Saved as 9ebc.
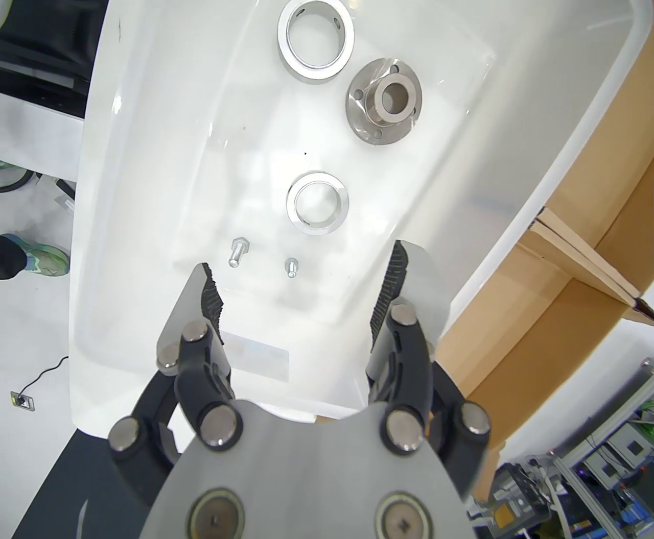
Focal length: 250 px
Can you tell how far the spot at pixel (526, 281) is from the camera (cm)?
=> 26.9 centimetres
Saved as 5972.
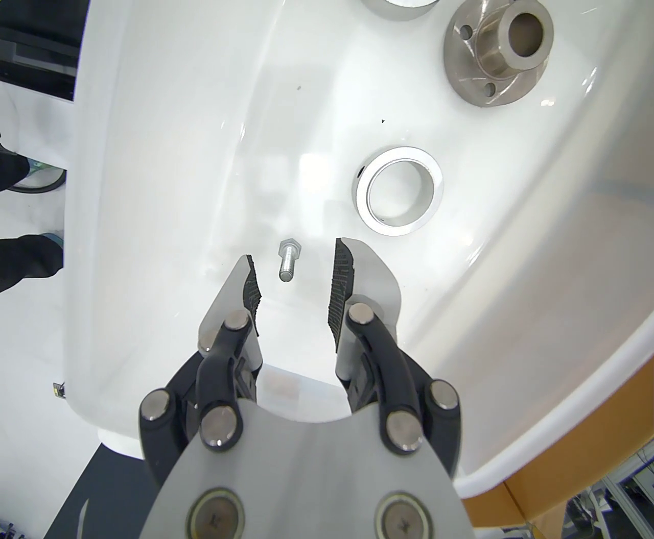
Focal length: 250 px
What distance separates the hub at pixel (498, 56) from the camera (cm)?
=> 9.9 centimetres
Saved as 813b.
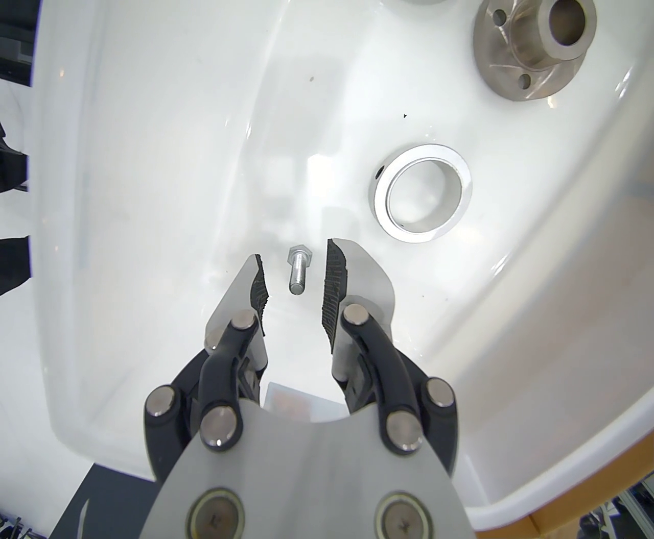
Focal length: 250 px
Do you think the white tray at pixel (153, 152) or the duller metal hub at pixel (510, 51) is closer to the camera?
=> The duller metal hub
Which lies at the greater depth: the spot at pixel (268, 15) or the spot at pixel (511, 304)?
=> The spot at pixel (511, 304)
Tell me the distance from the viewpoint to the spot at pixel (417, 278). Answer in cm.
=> 15.6 centimetres
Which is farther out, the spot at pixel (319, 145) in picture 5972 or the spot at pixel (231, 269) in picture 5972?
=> The spot at pixel (231, 269) in picture 5972
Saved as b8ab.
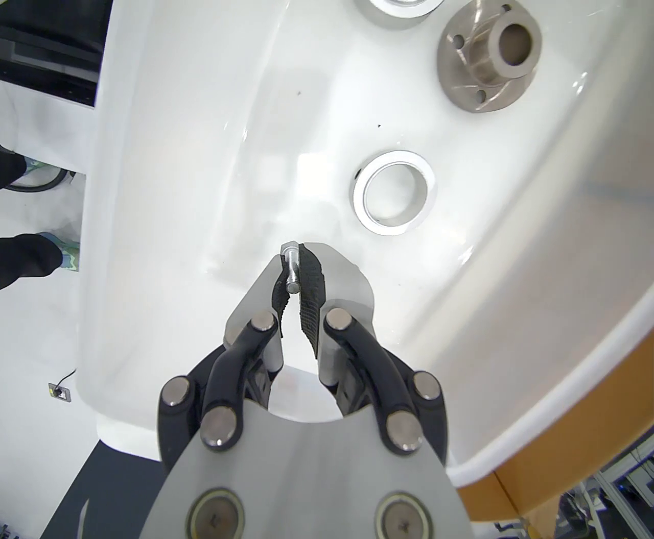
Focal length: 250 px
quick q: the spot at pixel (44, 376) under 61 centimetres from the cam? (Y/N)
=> N
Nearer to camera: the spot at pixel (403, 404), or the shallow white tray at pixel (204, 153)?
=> The spot at pixel (403, 404)
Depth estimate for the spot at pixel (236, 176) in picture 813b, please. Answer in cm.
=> 13.2 centimetres
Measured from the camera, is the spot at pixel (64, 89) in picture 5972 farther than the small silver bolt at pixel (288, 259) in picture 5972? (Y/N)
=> Y
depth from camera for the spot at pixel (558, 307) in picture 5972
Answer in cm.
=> 12.2 centimetres
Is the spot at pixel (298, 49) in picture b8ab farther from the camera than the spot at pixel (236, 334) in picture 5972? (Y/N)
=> Y
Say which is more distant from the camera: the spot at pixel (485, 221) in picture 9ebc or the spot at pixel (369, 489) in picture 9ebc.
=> The spot at pixel (485, 221) in picture 9ebc
